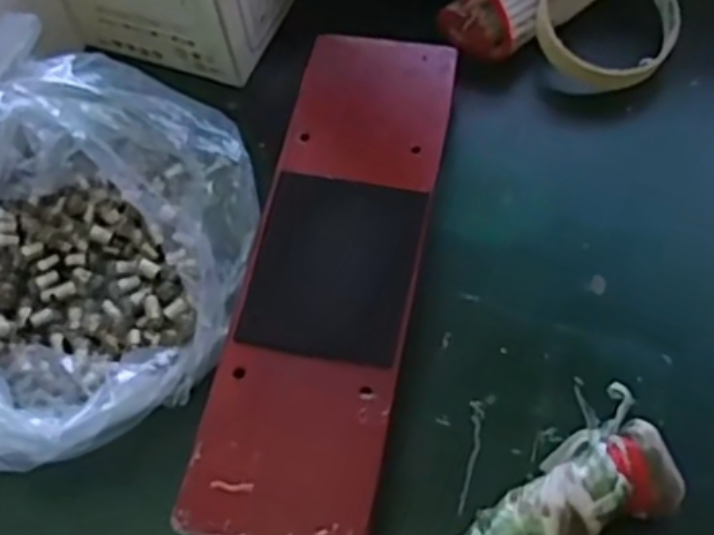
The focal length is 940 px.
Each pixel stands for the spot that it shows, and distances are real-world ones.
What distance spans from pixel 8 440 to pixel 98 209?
0.459ft

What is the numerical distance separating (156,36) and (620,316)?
12.10 inches

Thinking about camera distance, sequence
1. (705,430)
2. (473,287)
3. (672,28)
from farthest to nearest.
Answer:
(672,28) → (473,287) → (705,430)

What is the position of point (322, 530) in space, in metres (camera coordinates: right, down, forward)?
(-0.015, 0.111, 0.397)

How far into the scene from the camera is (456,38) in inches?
21.99

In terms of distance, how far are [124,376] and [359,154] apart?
166mm

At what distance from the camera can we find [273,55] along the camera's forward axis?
568 millimetres

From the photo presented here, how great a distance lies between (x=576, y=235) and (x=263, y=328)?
172 millimetres

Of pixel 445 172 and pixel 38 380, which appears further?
pixel 445 172

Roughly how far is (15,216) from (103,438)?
150 millimetres

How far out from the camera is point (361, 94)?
51.8 cm

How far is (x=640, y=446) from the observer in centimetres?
39.6

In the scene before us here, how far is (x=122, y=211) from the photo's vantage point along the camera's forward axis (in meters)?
0.503

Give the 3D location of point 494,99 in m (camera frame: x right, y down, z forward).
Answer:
(0.080, -0.098, 0.548)

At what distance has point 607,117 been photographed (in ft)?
1.755

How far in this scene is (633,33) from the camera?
0.549 meters

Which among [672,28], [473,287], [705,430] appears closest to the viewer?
[705,430]

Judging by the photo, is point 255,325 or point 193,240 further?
point 193,240

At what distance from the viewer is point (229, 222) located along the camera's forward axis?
1.610 ft

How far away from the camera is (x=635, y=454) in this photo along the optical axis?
0.395 m

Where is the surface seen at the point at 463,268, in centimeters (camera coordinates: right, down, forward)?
(5.5, 0.0, 48.6)

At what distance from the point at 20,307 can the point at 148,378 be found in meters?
0.094

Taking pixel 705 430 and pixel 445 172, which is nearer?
pixel 705 430
